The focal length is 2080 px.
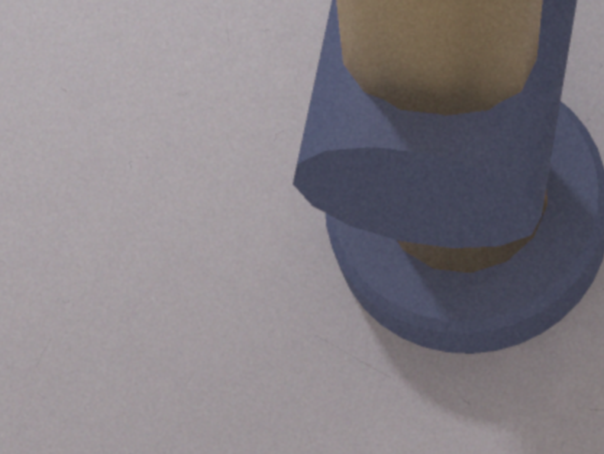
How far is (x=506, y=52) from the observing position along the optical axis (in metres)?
0.688

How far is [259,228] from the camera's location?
36.26 inches

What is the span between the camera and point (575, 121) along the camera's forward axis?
880 mm

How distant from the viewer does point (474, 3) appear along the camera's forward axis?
2.104 ft

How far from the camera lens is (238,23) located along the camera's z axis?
0.960 metres

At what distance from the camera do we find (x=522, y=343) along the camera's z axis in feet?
2.881

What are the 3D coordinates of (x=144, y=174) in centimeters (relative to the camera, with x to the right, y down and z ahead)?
(-7.1, -2.3, 93.9)

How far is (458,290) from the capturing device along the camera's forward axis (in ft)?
2.816

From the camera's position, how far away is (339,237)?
34.47 inches

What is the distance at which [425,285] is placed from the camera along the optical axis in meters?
0.862
